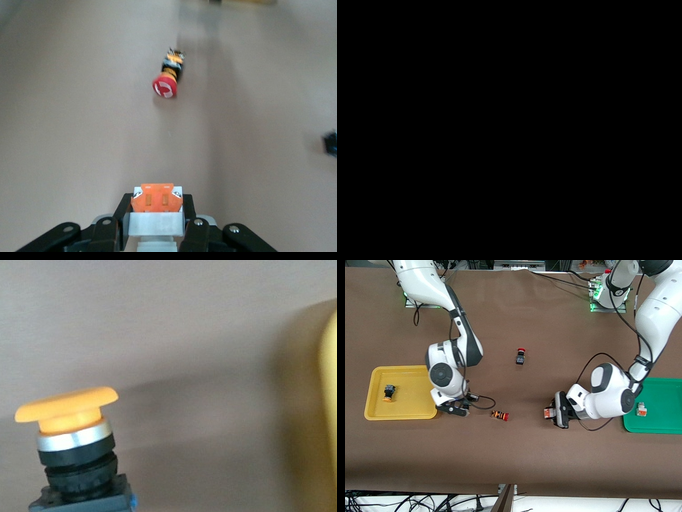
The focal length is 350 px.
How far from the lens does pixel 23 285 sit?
0.202m

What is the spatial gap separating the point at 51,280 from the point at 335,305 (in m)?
0.171

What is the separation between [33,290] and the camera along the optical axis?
203 millimetres

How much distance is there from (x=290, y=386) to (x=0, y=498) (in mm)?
200

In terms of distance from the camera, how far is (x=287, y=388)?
22.9 centimetres

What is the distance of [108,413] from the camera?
21.6cm

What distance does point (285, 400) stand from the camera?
22.9cm

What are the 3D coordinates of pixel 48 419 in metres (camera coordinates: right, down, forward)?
(-0.043, 0.012, 0.122)

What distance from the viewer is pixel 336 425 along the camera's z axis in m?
0.204

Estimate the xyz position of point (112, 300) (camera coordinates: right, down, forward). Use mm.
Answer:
(-33, -50, 210)

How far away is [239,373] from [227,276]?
0.058m

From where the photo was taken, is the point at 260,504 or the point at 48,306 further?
the point at 260,504

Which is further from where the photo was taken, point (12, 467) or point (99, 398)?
point (12, 467)

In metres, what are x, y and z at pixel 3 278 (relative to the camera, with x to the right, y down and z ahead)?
(-0.097, -0.063, 0.200)

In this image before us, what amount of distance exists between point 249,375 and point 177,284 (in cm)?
7.1

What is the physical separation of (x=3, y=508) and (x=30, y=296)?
136 mm

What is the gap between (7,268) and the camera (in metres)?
0.200

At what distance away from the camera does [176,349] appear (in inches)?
8.58

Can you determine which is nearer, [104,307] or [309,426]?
[104,307]

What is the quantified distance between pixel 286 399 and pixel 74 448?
6.06 inches

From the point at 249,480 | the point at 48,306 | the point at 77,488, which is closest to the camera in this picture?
the point at 77,488

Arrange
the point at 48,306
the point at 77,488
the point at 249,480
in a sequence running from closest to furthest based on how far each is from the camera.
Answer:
the point at 77,488, the point at 48,306, the point at 249,480

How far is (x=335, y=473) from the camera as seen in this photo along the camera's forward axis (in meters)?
0.239
